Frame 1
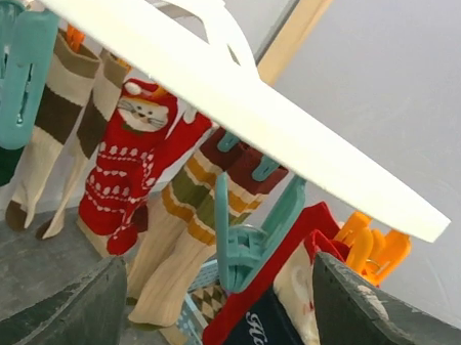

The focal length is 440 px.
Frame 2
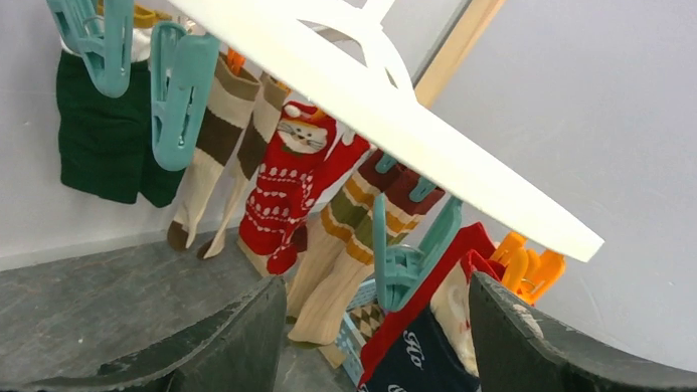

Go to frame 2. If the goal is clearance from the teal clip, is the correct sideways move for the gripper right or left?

right

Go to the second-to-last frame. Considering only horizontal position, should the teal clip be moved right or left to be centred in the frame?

right

